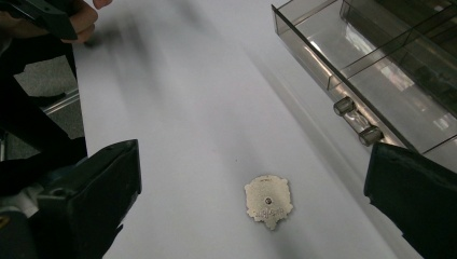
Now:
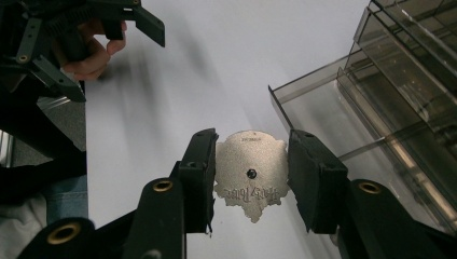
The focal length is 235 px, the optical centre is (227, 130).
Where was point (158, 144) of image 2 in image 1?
[159, 98]
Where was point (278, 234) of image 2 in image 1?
[300, 164]
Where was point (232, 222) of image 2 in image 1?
[249, 161]
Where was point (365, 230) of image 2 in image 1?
on the gripper
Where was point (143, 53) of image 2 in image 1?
[132, 16]
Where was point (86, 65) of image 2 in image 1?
[72, 23]
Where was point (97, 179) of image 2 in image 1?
[97, 142]
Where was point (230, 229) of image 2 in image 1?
[247, 167]
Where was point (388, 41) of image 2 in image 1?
out of view
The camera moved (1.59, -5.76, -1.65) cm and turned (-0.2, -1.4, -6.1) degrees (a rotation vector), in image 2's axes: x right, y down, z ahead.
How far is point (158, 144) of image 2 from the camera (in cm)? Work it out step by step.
In image 1: (159, 98)
Lens distortion: small
Corrected for the turn = (159, 98) rotated by (0.2, 1.4, 6.1) degrees = (169, 91)
Parallax in y = 91 - 144 = -53 px
Pixels from centre = 91 - 130 = -39 px
Depth = (focal length × move down - pixels from centre × move ahead) / parallax = (235 × (-5.76) - (-39) × (-1.65)) / (-53) = (-1353.6 - 64.35) / (-53) = -1417.95 / (-53) = 26.8 cm
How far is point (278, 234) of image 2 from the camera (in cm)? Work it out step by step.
In image 1: (300, 164)
Lens distortion: small
Corrected for the turn = (300, 164) rotated by (0.2, 1.4, 6.1) degrees = (302, 171)
Parallax in y = 171 - 234 = -63 px
Pixels from centre = 171 - 130 = 41 px
Depth = (focal length × move down - pixels from centre × move ahead) / parallax = (235 × (-5.76) - 41 × (-1.65)) / (-63) = (-1353.6 - (-67.65)) / (-63) = -1285.95 / (-63) = 20.4 cm
